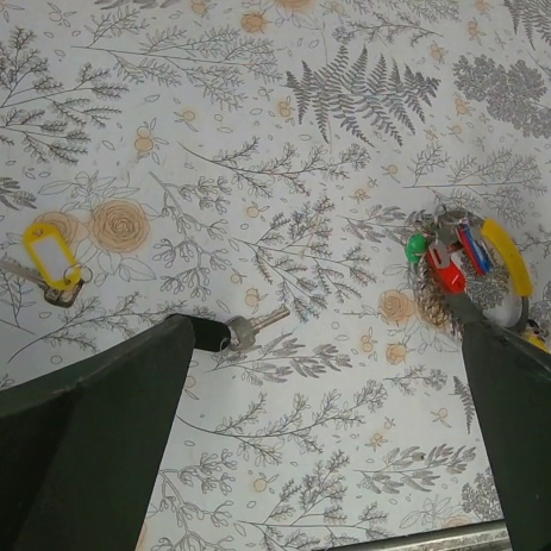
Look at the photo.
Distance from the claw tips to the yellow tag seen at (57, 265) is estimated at 241 mm.
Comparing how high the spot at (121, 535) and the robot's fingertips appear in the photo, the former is lower.
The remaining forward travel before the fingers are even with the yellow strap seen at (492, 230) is 215 mm.
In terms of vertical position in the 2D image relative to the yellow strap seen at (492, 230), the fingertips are further down.
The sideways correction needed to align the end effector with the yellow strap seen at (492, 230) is 144 mm to the right.
